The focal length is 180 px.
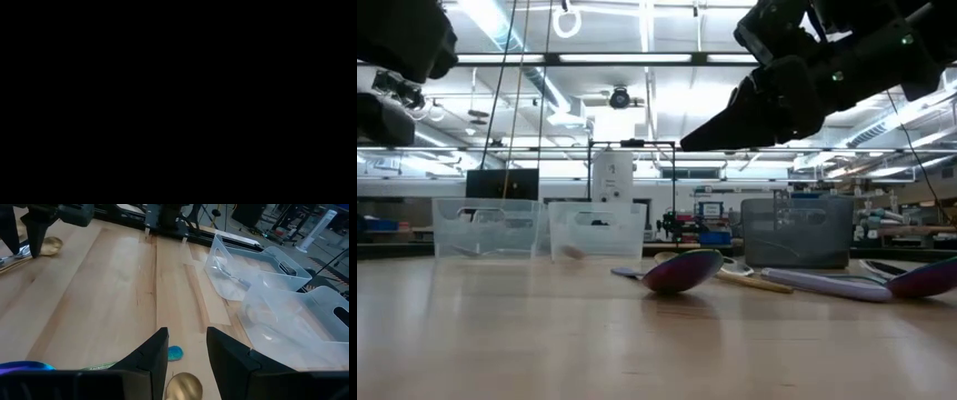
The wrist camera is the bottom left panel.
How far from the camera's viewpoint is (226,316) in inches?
12.86

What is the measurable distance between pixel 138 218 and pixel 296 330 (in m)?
0.448

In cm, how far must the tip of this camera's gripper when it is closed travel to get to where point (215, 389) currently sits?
14.9

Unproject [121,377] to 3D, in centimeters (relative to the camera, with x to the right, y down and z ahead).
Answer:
(-1.0, 1.5, 3.4)

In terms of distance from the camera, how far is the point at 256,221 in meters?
3.796

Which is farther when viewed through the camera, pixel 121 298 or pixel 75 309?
pixel 121 298

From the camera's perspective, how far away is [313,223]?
386.3 cm

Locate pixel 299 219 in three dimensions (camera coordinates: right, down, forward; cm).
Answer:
(274.2, -182.5, 382.7)

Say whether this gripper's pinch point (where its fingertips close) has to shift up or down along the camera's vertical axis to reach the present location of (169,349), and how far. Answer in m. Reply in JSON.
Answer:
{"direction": "down", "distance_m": 0.044}

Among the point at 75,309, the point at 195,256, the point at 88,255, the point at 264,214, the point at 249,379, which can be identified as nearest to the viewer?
the point at 249,379

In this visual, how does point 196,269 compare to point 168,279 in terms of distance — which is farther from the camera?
point 196,269

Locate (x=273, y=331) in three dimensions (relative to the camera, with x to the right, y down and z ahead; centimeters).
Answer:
(16.1, 4.6, 28.5)

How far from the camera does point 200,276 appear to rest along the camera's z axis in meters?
0.403

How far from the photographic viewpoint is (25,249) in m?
0.291

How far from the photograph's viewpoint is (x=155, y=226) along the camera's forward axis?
1.564 ft

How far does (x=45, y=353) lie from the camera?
0.193 m

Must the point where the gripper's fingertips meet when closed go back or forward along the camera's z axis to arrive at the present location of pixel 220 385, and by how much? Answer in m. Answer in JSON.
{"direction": "back", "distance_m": 0.024}

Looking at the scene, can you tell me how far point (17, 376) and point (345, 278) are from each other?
4267 millimetres

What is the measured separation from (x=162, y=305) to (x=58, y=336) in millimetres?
154

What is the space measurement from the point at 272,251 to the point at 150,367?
0.528 m

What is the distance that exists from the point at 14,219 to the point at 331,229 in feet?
17.852

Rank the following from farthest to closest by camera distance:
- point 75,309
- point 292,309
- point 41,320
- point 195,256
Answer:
point 195,256 → point 292,309 → point 75,309 → point 41,320

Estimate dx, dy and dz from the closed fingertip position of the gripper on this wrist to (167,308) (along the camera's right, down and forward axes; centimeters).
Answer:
(-2.1, -0.9, 18.9)

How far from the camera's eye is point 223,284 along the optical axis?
392 mm

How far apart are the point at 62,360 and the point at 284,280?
1.286 feet

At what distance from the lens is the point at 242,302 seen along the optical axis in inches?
13.64

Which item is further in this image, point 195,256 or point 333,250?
point 333,250
